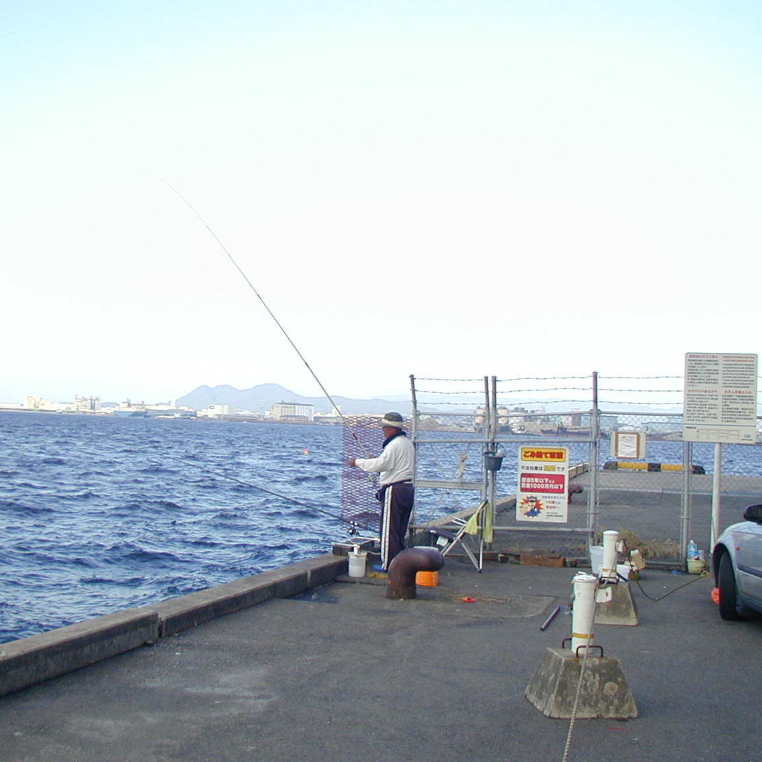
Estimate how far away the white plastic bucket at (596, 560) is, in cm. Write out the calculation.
Edges: (597, 545), (597, 575)
Physical size ≈ 31.9 cm
Size in the image = 575 − 545 = 30 px
Focal length ≈ 920 px
Depth = focal length × physical size / size in the image = 920 × 31.9 / 30 = 978.3 cm
